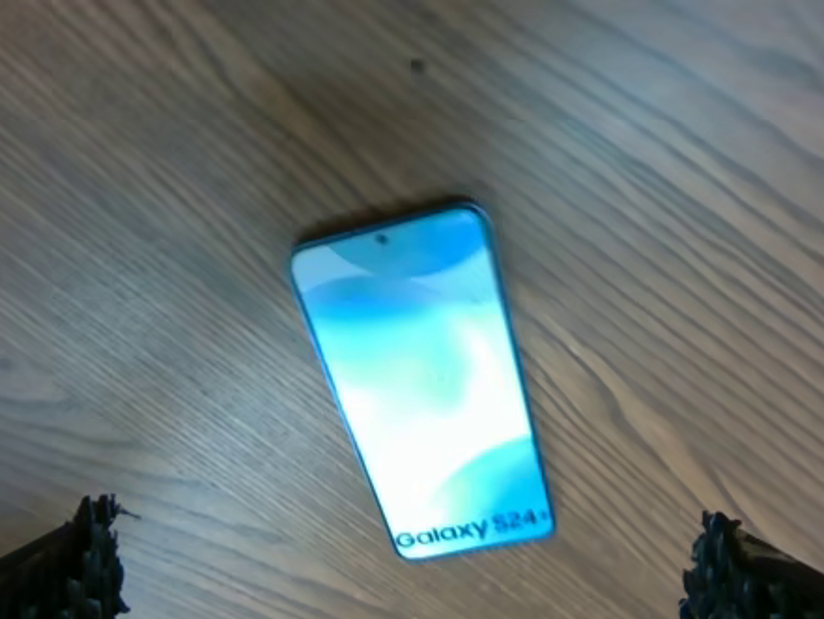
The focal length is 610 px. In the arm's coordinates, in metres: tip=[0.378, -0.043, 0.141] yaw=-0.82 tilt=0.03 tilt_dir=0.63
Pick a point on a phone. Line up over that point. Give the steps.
Phone: at (397, 279)
Where the gripper would land: (409, 274)
Gap right in the picture ≈ -0.003 m
Gap up in the picture ≈ -0.002 m
Picture right, in the arm's axes = (cos(yaw), sin(yaw)) = (cos(-0.82), sin(-0.82)) = (0.682, -0.731)
Picture up, in the arm's axes = (-sin(yaw), cos(yaw)) = (0.731, 0.682)
Move = gap right × picture right + gap up × picture up = -0.003 × (0.682, -0.731) + (-0.002) × (0.731, 0.682) = (-0.004, 0.001) m
Goal = tip + move = (0.378, -0.043) + (-0.004, 0.001) = (0.374, -0.042) m
Length of the move = √((-0.004)² + 0.001²) = 0.004 m
Lined up to begin with (within 0.02 m)? 0.004 < 0.02, so yes
